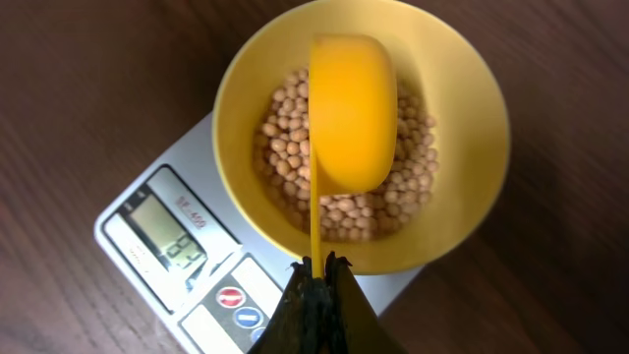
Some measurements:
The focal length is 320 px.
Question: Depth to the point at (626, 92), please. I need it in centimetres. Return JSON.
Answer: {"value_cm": 22.5}

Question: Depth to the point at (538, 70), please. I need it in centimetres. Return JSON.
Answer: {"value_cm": 22.8}

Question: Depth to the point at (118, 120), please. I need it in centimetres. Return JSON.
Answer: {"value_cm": 21.7}

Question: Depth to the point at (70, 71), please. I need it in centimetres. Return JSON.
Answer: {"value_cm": 22.6}

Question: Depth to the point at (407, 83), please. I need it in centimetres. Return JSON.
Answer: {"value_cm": 15.9}

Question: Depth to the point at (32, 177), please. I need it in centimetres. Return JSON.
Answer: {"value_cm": 20.8}

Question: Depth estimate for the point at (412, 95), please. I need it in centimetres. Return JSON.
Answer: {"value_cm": 16.2}

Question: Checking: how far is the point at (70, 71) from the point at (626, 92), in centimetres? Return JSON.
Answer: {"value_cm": 39.6}

